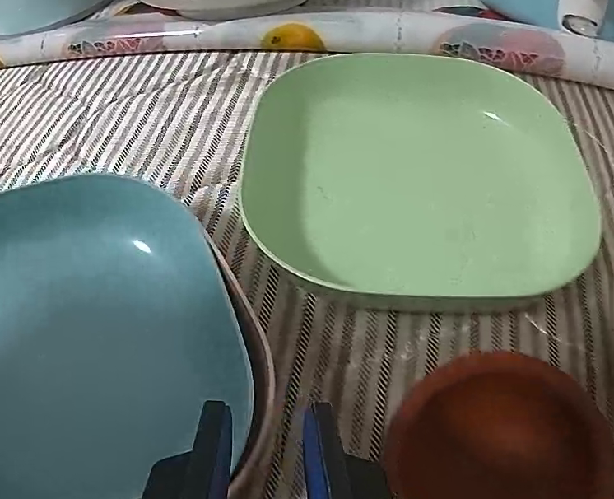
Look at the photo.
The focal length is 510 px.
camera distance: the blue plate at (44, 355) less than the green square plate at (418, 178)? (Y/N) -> Y
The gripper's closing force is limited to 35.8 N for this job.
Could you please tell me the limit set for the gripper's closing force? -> 35.8 N
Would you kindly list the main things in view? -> Green plate, blue plate, pinkish-brown dish, brown bowl, striped cloth, floral roll, gripper fingers
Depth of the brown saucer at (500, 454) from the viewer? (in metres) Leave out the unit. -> 0.136
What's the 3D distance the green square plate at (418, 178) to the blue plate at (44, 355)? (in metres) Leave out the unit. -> 0.177
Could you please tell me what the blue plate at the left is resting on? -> The blue plate is resting on another plate or dish with a pinkish-brown rim.
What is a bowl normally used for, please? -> A bowl is normally used for holding or serving food.
